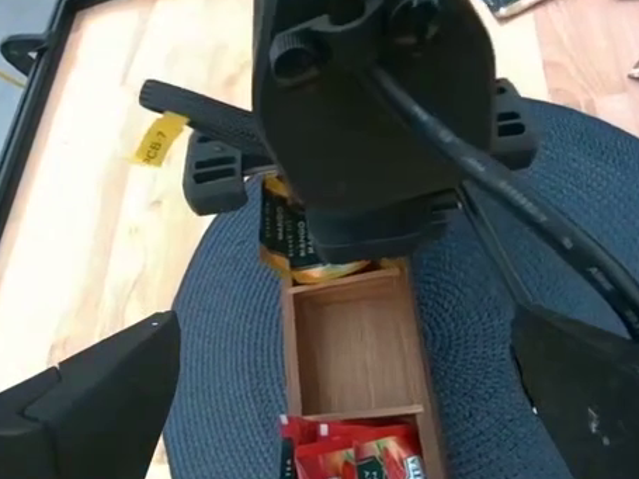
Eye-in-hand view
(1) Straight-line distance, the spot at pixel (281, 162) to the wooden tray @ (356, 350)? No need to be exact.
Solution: 0.20 m
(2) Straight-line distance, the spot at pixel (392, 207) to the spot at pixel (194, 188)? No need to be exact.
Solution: 0.11 m
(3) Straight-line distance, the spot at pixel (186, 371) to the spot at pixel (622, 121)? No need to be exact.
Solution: 0.35 m
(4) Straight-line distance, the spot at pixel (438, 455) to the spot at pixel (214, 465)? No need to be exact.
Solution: 0.16 m
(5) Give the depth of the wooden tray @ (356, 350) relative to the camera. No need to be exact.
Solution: 0.30 m
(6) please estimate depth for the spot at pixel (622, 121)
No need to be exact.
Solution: 0.31 m
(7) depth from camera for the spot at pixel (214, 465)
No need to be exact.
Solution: 0.30 m
